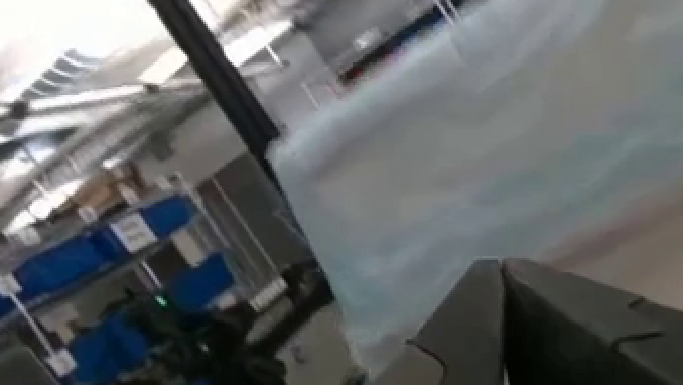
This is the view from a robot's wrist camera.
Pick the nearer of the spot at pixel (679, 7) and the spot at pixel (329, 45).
spot at pixel (679, 7)
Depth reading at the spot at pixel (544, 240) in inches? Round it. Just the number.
7
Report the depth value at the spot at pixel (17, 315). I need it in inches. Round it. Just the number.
146
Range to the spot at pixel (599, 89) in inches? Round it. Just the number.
7
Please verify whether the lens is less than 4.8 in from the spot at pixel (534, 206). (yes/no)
no
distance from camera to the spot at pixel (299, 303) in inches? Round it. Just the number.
41
